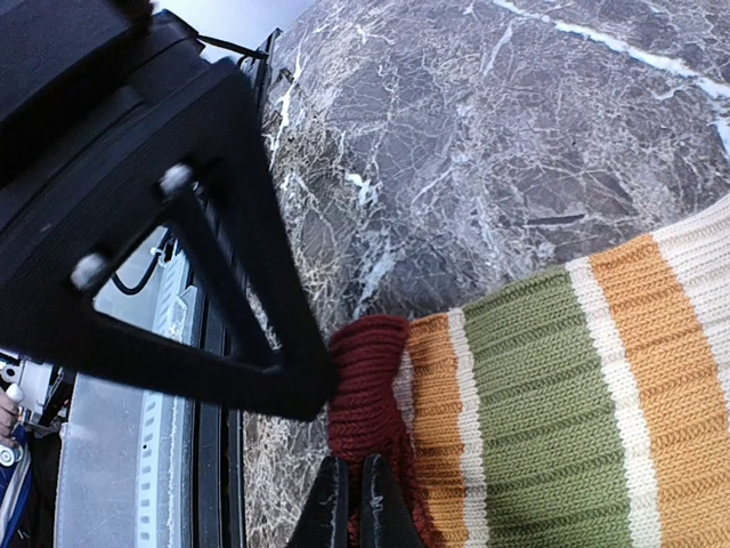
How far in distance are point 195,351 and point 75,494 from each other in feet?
1.44

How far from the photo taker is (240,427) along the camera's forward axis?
0.16 m

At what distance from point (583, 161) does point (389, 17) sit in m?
0.20

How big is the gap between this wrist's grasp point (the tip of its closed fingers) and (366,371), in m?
0.03

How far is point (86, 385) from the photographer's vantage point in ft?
1.34

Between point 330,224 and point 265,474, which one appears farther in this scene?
point 330,224

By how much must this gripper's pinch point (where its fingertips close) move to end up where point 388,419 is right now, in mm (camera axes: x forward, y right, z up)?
(2, 8, 15)

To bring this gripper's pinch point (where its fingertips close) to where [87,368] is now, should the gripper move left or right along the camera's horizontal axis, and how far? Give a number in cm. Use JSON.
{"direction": "left", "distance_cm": 4.5}

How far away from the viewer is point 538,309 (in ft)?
0.28

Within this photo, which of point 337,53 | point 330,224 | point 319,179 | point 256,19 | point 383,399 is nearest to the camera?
point 383,399

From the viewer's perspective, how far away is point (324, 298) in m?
0.15

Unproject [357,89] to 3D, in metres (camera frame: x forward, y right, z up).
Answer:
(0.211, 0.002, 0.108)

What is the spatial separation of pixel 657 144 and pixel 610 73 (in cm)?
3.5

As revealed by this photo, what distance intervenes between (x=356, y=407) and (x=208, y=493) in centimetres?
11.5

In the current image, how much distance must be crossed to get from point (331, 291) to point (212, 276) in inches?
2.27

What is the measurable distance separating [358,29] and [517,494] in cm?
30.1

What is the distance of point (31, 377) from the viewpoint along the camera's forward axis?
624mm

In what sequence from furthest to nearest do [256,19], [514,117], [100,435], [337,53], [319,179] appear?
1. [256,19]
2. [100,435]
3. [337,53]
4. [319,179]
5. [514,117]

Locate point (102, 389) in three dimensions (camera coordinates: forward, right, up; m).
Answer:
(0.340, -0.265, -0.121)

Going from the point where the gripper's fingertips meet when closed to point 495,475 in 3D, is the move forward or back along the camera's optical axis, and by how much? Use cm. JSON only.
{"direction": "back", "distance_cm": 1.8}

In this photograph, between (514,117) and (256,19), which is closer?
(514,117)

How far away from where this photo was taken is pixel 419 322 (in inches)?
4.38

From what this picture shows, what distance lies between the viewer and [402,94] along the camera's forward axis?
6.96 inches

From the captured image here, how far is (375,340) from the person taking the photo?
0.10m

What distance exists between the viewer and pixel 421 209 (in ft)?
0.45

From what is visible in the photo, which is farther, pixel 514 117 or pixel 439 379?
pixel 514 117

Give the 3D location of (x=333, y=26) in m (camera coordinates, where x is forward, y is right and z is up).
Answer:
(0.299, -0.019, 0.219)
